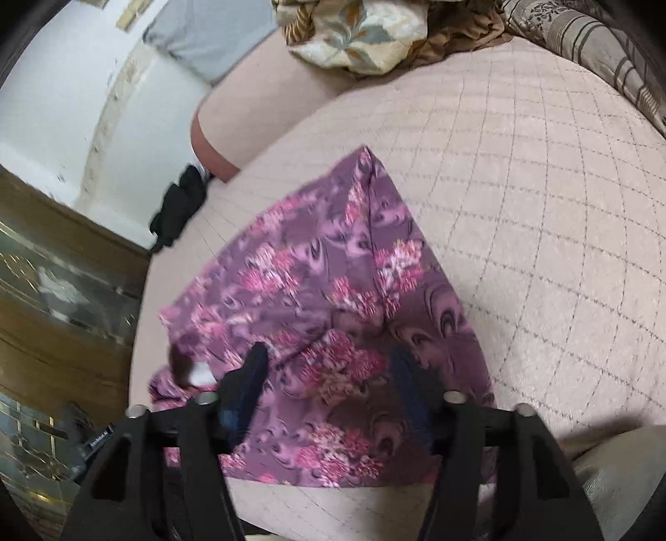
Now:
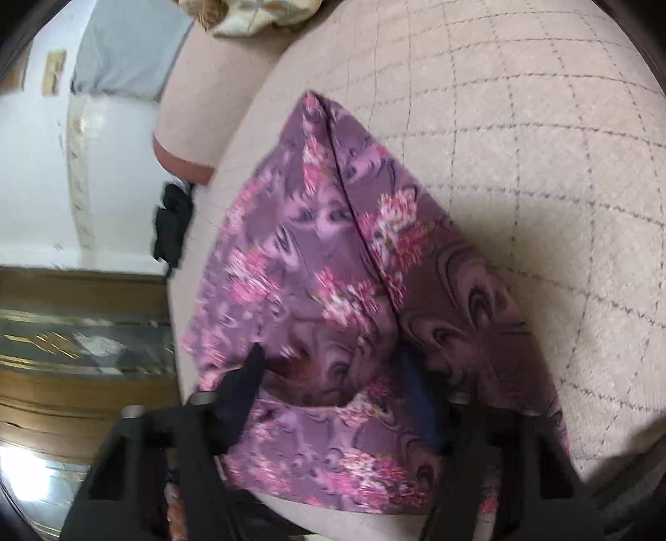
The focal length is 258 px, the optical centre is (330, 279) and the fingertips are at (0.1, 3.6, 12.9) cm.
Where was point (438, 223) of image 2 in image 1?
[432, 267]
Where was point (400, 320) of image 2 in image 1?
[389, 325]
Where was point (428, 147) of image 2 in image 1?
[438, 217]
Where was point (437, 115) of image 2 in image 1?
[451, 197]
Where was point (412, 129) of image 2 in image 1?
[430, 201]
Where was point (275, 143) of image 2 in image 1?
[324, 174]
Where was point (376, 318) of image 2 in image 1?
[372, 318]
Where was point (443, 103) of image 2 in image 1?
[457, 190]
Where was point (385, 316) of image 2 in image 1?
[379, 319]
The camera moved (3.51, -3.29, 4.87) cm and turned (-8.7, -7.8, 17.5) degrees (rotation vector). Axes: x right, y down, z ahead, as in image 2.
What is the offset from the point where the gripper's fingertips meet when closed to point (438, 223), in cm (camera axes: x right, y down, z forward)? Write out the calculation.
In image 1: (432, 267)
Lens distortion: small
Corrected for the turn = (432, 267) rotated by (8.7, 7.8, -17.5) degrees = (463, 187)
Disparity in y = 187 - 223 = -36 px
Pixels from centre = 187 - 279 = -92 px
Depth = (focal length × move down - pixels from centre × move ahead) / disparity = (258 × (-3.29) - (-92) × 4.87) / (-36) = (-848.82 - (-448.04)) / (-36) = -400.78 / (-36) = 11.1 cm
Right of the camera ≈ 5.0 cm
Down from the camera ≈ -2.6 cm
From the fingertips = (right, down, depth) - fingertips = (5.0, -2.6, 11.1) - (0.1, 3.6, 12.9) = (4.9, -6.2, -1.8) cm
Between the fingers? no
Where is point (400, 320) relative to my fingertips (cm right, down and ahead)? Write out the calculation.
In image 1: (389, 325)
Lens distortion: small
Corrected for the turn = (389, 325) rotated by (8.7, 7.8, -17.5) degrees = (432, 261)
Disparity in y = 261 - 320 = -59 px
Pixels from centre = 261 - 279 = -18 px
Depth = (focal length × move down - pixels from centre × move ahead) / disparity = (258 × (-3.29) - (-18) × 4.87) / (-59) = (-848.82 - (-87.66)) / (-59) = -761.16 / (-59) = 12.9 cm
Right of the camera = (x - centre x) × depth / focal length = (400 - 330) × 12.9 / 258 = 3.5 cm
Down from the camera = (y - centre y) × depth / focal length = (320 - 279) × 12.9 / 258 = 2.0 cm
From the fingertips = (right, down, depth) - fingertips = (3.5, 2.0, 12.9) - (0.1, 3.6, 12.9) = (3.4, -1.6, 0.0) cm
Between the fingers? maybe
